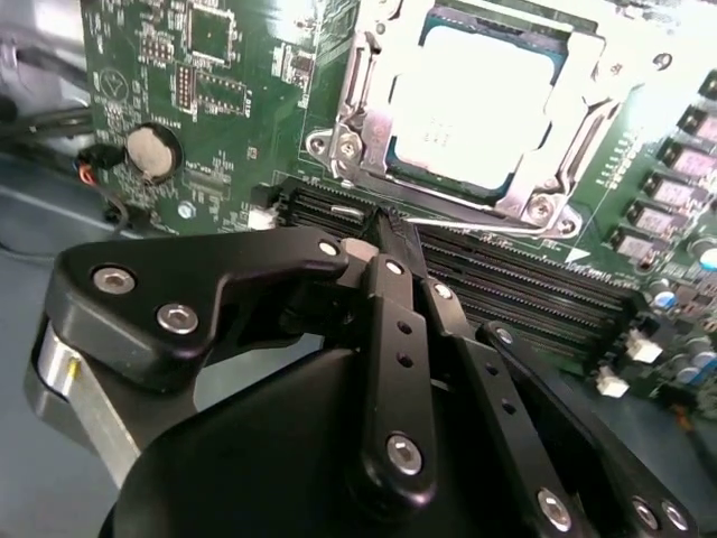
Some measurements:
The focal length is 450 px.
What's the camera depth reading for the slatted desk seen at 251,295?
Slatted desk not visible.
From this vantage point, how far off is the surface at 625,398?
18.9 cm.
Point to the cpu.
475,107
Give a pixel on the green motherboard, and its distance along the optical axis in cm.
224,101, 16.6 cm
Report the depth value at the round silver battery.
17.8 cm.
